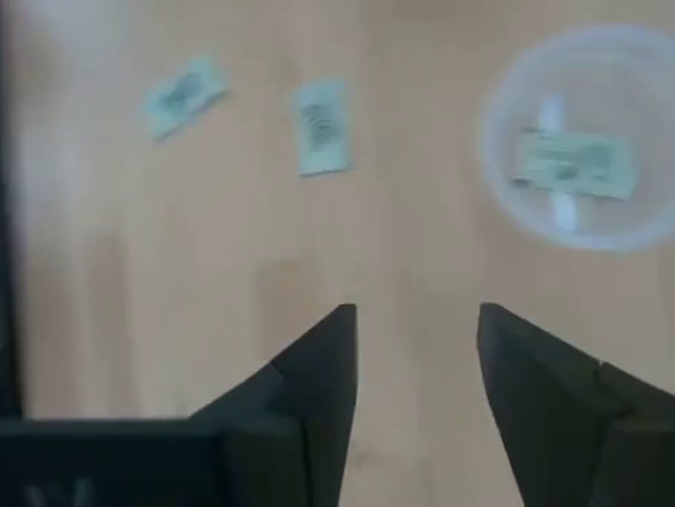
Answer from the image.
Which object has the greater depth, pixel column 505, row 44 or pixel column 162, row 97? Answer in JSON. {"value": "pixel column 162, row 97"}
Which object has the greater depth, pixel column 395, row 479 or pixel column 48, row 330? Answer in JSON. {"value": "pixel column 48, row 330"}
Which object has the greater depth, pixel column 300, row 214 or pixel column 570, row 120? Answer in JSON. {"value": "pixel column 300, row 214"}
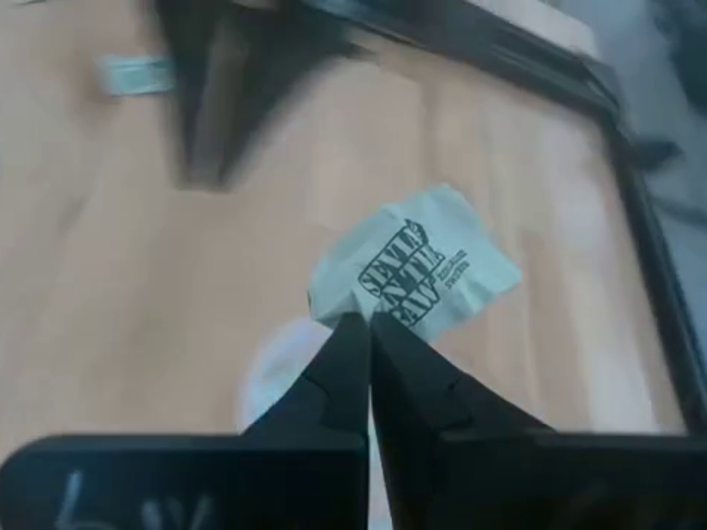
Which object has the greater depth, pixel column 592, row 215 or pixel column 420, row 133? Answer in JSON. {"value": "pixel column 592, row 215"}
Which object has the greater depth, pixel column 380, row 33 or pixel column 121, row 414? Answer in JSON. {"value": "pixel column 380, row 33"}
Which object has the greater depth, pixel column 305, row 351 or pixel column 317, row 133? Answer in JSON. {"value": "pixel column 317, row 133"}
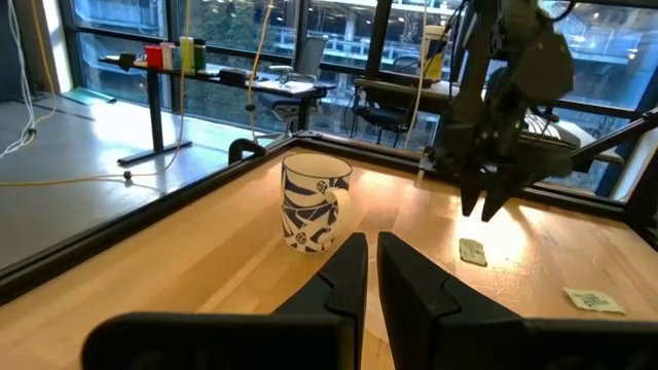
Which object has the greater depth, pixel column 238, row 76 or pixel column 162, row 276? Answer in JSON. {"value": "pixel column 238, row 76"}
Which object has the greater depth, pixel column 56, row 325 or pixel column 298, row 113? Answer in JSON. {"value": "pixel column 298, row 113"}
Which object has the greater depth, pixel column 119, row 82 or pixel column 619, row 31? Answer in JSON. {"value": "pixel column 119, row 82"}
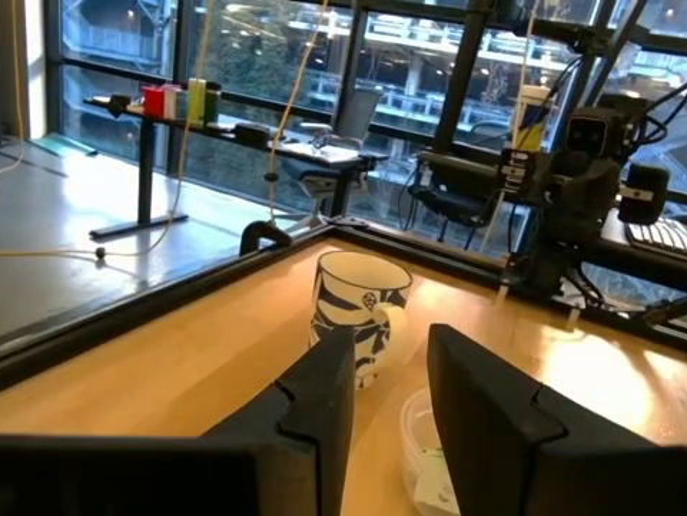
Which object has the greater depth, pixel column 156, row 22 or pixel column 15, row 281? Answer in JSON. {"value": "pixel column 156, row 22"}
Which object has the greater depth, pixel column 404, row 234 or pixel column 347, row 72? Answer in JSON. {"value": "pixel column 347, row 72"}
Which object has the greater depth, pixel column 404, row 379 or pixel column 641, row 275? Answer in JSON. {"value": "pixel column 641, row 275"}
